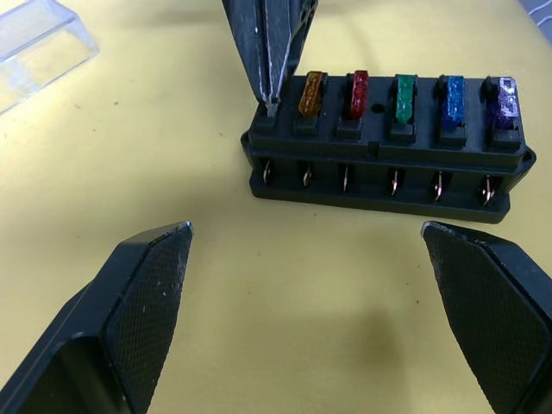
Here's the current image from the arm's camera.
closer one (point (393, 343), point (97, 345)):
Point (97, 345)
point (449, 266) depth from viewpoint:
3.5 inches
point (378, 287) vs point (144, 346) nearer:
Point (144, 346)
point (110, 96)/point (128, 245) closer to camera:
Point (128, 245)
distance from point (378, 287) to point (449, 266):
1.3 inches
